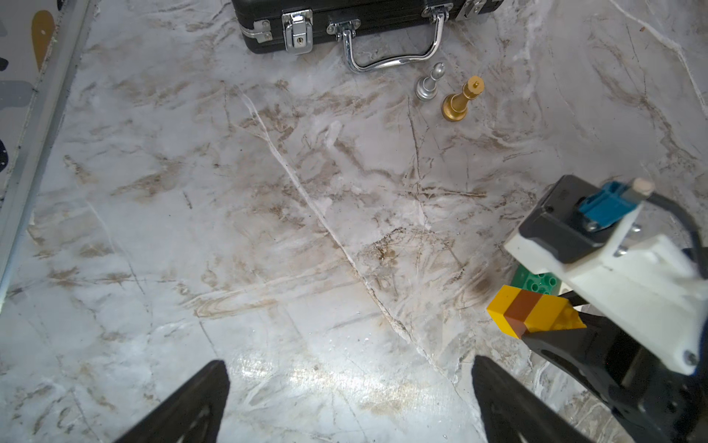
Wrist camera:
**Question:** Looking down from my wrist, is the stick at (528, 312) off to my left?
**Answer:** No.

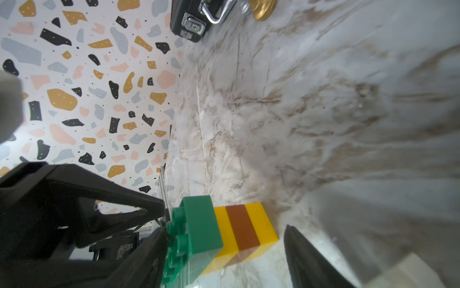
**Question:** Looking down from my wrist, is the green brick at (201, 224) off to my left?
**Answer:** Yes.

